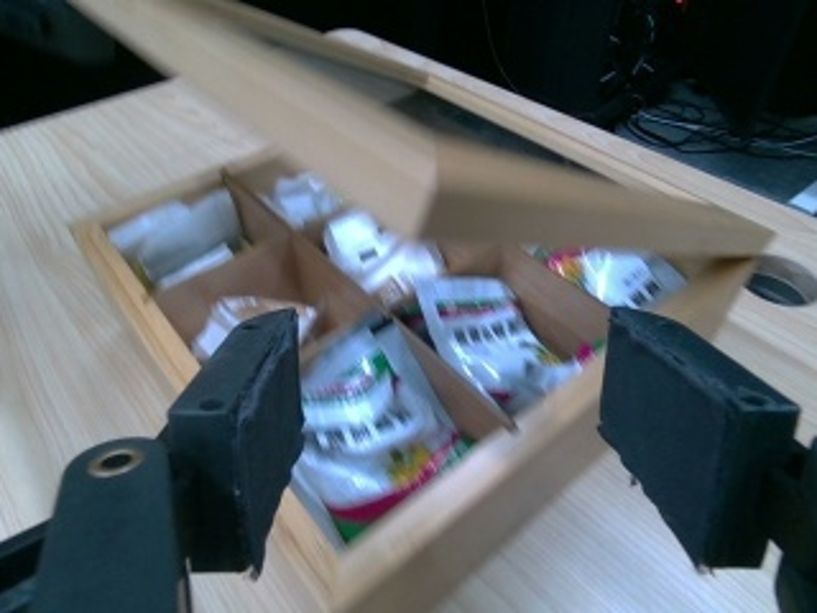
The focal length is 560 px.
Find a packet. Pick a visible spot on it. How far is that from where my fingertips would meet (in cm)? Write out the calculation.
Where the fingertips would meet: pixel (448, 338), depth ~ 11.2 cm
Packet: pixel (384, 443), depth ~ 19.2 cm
Forward = object depth - fingertip depth = 19.2 - 11.2 = 8.0 cm
Right of the fingertips ~ -1.6 cm
Down from the fingertips ~ 4.1 cm
Straight-line distance = sqrt(forward**2 + right**2 + down**2) = sqrt(8.0**2 + (-1.6)**2 + 4.1**2) = 9.1 cm
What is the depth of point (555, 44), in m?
1.50
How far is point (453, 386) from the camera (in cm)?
20.0
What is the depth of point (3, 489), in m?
0.25
